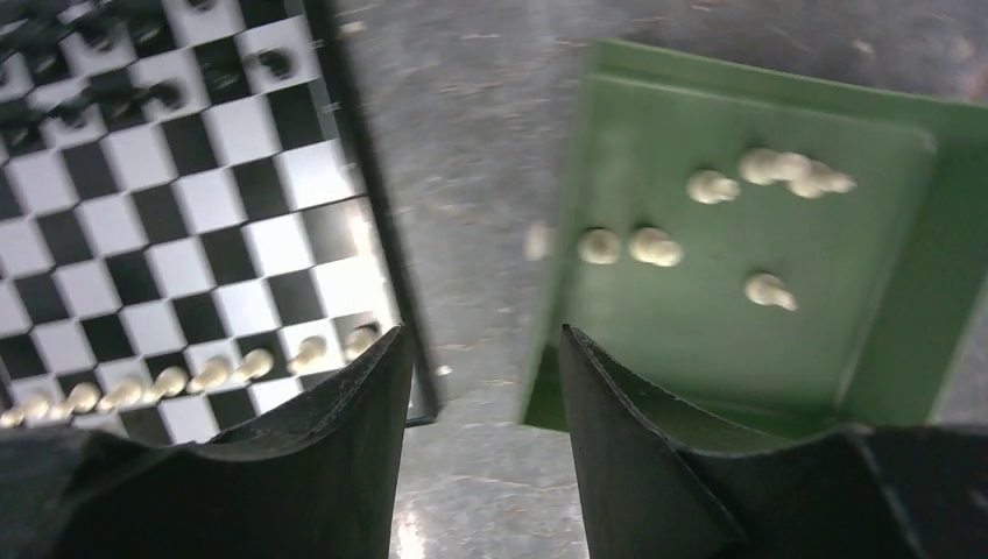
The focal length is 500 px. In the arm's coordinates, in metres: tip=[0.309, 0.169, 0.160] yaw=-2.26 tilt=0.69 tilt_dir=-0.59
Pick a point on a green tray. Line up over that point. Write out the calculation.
Green tray: at (876, 250)
Going straight down, the gripper lands at: (510, 259)
Offset right in the image ≈ 0.205 m
Offset up in the image ≈ 0.004 m
Image right, in the arm's axes = (cos(yaw), sin(yaw)) = (cos(-2.26), sin(-2.26)) = (-0.636, -0.772)
Image up, in the arm's axes = (-sin(yaw), cos(yaw)) = (0.772, -0.636)
Move = offset right × image right + offset up × image up = 0.205 × (-0.636, -0.772) + 0.004 × (0.772, -0.636) = (-0.127, -0.161) m
Target = tip + move = (0.309, 0.169) + (-0.127, -0.161) = (0.182, 0.008) m
Length of the move = √((-0.127)² + (-0.161)²) = 0.205 m
Lined up before the move (within 0.02 m)? 0.205 ≥ 0.02, so no
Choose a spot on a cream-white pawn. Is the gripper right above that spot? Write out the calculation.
Cream-white pawn: at (767, 291)
Going straight down, the gripper lands at: (510, 259)
Offset right in the image ≈ 0.141 m
Offset up in the image ≈ -0.016 m
Image right, in the arm's axes = (cos(yaw), sin(yaw)) = (cos(-2.26), sin(-2.26)) = (-0.636, -0.772)
Image up, in the arm's axes = (-sin(yaw), cos(yaw)) = (0.772, -0.636)
Move = offset right × image right + offset up × image up = 0.141 × (-0.636, -0.772) + (-0.016) × (0.772, -0.636) = (-0.102, -0.099) m
Target = tip + move = (0.309, 0.169) + (-0.102, -0.099) = (0.207, 0.070) m
Length of the move = √((-0.102)² + (-0.099)²) = 0.142 m
Lined up (within 0.02 m)? 0.142 ≥ 0.02, so no
